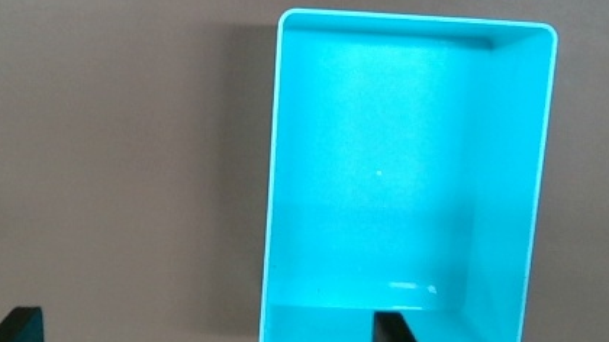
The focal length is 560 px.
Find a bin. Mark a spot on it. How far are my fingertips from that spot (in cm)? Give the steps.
Where the fingertips would meet: pixel (212, 321), depth ≈ 16.4 cm
Bin: pixel (508, 203), depth ≈ 52.8 cm
Forward = object depth - fingertip depth = 52.8 - 16.4 = 36.4 cm
Right of the fingertips ≈ 25.5 cm
Down from the fingertips ≈ 2.2 cm
Total distance = √(forward² + right² + down²) = √(36.4² + 25.5² + 2.2²) = 44.5 cm
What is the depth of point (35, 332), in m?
0.144
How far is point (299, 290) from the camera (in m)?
0.605
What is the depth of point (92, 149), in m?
0.581
